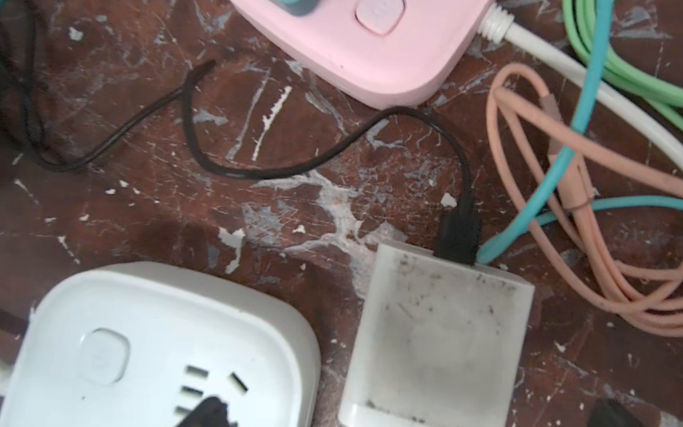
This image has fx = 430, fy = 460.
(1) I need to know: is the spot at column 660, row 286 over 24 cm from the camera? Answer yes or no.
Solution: no
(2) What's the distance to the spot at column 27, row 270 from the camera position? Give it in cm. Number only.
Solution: 20.2
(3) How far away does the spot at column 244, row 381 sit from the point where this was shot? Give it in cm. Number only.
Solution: 15.3
